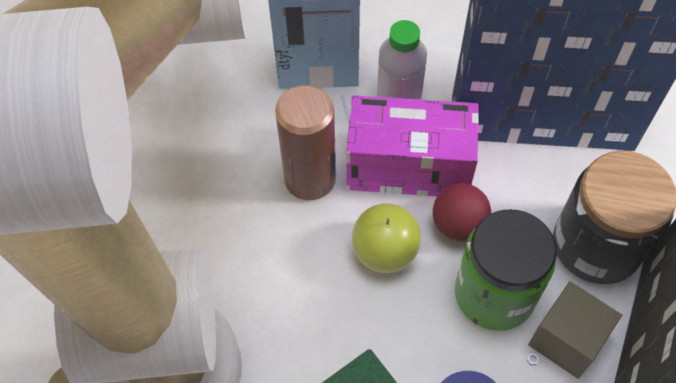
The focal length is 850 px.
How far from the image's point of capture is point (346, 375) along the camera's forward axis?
74.7 centimetres

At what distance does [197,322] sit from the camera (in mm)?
612

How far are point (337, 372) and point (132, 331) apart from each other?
0.233m

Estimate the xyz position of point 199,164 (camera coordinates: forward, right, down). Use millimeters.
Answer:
(891, -144, -28)

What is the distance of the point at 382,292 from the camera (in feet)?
2.694

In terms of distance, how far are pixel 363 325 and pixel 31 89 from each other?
52.4cm

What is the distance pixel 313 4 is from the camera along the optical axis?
815 mm

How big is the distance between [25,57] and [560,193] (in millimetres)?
642

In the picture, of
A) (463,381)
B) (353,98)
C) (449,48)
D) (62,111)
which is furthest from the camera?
(449,48)

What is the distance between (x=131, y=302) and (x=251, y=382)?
10.88 inches

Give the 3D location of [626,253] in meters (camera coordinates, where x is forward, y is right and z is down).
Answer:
(0.753, 0.254, 0.054)

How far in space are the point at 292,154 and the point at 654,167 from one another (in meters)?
0.323

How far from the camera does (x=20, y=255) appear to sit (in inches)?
16.68

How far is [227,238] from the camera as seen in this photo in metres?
0.850

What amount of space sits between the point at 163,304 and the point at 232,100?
39.0 cm

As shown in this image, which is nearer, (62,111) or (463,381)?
(62,111)

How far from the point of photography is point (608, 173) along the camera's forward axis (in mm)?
750

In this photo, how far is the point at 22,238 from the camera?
1.311ft

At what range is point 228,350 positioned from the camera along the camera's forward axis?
0.759m

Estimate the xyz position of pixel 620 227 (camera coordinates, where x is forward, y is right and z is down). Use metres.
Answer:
(0.725, 0.240, 0.030)

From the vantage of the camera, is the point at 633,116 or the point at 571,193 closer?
the point at 571,193

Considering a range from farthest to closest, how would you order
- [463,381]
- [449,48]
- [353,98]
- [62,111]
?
1. [449,48]
2. [353,98]
3. [463,381]
4. [62,111]
